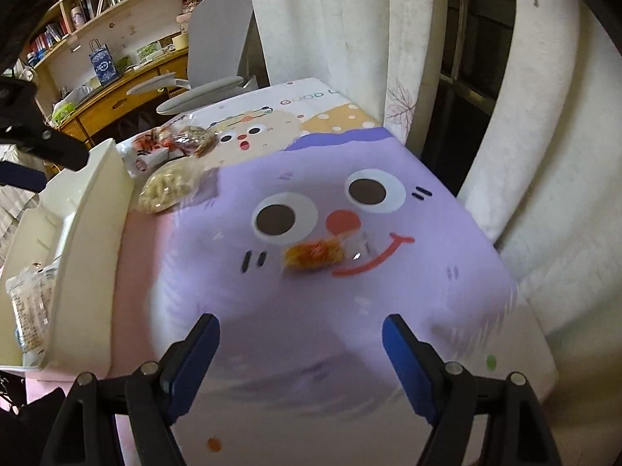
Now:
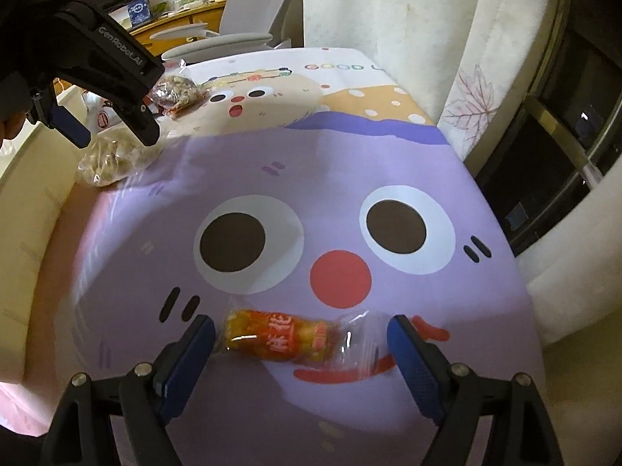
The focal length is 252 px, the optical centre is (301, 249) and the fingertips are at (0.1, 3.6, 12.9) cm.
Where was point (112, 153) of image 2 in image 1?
[169, 185]
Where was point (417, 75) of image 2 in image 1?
[363, 92]
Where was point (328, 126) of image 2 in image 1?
[312, 144]
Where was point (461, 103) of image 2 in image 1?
[393, 107]
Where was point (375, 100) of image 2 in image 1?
[337, 118]
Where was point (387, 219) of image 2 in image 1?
[361, 188]
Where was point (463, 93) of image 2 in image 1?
[393, 100]
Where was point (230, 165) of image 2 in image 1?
[256, 180]
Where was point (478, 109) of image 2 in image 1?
[404, 108]
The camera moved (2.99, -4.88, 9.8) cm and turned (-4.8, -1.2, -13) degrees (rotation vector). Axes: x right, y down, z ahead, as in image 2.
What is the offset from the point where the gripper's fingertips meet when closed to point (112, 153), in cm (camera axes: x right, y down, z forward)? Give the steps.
Match in image 1: (169, 185)
Lens distortion: too large to triangulate
Depth by eye ~ 15.0 cm
Right of the camera ~ -15.3 cm
Down from the camera ~ -7.8 cm
From the fingertips = (right, down, depth) - fingertips = (-15.3, -7.8, 15.0) - (0.1, 3.6, 12.9) = (-15.4, -11.4, 2.1) cm
Would the fingertips close on that exact spot? no
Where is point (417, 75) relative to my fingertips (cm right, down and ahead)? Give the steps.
Match in image 1: (363, 92)
Lens distortion: too large to triangulate
Depth by eye ~ 20.3 cm
Right of the camera ~ 12.6 cm
Down from the camera ~ -18.9 cm
From the fingertips = (right, down, depth) - fingertips = (12.6, -18.9, 20.3) - (0.1, 3.6, 12.9) = (12.5, -22.5, 7.4) cm
Would the fingertips close on that exact spot? no
